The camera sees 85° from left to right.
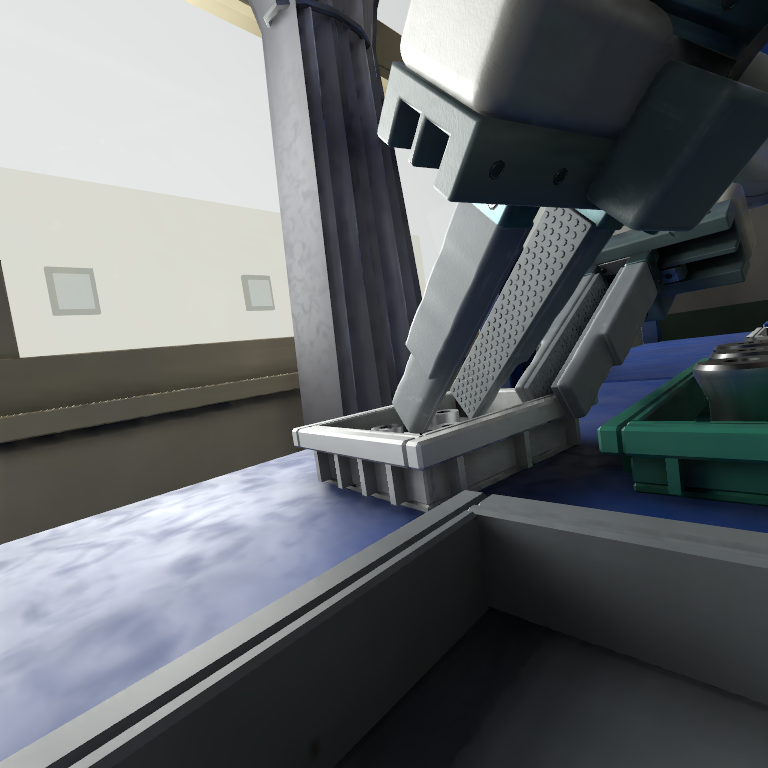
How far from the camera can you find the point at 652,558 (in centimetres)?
7.9

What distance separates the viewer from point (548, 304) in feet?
0.613

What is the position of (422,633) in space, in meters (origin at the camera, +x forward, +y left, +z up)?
(0.087, -0.008, -0.052)

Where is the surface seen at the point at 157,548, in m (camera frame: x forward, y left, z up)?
(0.191, 0.103, -0.075)

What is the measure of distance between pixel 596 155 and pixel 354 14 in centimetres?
103.7

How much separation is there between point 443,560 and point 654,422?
0.123 m

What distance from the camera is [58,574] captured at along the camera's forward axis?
0.583 ft

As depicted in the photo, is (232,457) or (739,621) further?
(232,457)

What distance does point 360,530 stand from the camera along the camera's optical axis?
178mm

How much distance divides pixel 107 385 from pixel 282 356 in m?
0.352

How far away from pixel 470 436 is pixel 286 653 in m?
0.135

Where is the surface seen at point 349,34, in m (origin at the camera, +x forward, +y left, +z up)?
(0.878, 0.072, 0.732)

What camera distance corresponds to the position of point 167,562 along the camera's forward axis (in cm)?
17.4

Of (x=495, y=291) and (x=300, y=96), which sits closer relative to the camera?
(x=495, y=291)

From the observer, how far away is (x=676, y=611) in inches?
3.03

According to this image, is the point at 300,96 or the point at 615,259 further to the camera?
the point at 300,96

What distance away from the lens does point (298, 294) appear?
2.668 ft

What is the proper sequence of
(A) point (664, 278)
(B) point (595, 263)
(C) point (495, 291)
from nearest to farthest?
(C) point (495, 291) < (A) point (664, 278) < (B) point (595, 263)

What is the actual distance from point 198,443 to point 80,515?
0.209 meters

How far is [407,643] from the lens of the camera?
0.276ft

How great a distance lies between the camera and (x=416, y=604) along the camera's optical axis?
0.087 metres

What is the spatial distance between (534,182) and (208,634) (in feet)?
0.516

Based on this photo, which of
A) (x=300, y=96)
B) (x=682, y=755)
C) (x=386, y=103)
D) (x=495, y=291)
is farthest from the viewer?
(x=300, y=96)
